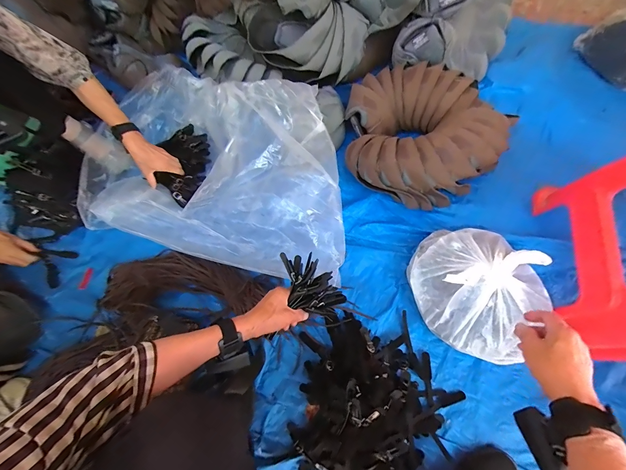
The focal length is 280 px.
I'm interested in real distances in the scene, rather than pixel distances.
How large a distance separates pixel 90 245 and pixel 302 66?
0.74 meters

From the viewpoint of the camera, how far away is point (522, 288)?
555mm

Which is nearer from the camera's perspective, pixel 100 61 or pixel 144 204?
pixel 144 204

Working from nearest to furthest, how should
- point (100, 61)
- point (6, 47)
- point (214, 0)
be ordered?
point (6, 47)
point (214, 0)
point (100, 61)

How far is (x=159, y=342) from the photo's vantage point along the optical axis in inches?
14.92

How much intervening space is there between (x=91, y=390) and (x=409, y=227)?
665mm

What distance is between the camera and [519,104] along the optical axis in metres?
0.81

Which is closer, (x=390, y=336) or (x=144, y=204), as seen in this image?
(x=390, y=336)

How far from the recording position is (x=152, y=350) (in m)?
0.36

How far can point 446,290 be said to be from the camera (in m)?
0.63

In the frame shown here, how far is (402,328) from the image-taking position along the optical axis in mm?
653

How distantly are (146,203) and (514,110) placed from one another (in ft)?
3.44

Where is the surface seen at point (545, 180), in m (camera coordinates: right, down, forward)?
(0.603, -0.142, 0.731)

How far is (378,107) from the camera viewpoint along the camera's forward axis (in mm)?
735

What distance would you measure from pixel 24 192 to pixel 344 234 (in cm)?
84.2

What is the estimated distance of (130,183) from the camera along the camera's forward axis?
2.523 ft

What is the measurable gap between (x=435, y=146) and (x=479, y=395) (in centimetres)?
54.7

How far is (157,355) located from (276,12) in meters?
0.82

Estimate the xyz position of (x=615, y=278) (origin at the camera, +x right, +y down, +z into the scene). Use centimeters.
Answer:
(53.2, 7.7, 49.7)

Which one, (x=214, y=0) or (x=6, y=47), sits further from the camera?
(x=214, y=0)

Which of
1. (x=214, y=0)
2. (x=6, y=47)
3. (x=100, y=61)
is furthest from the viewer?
(x=100, y=61)

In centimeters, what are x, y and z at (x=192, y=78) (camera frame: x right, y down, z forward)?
(-35.4, -46.0, 82.7)

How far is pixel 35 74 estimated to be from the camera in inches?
24.63
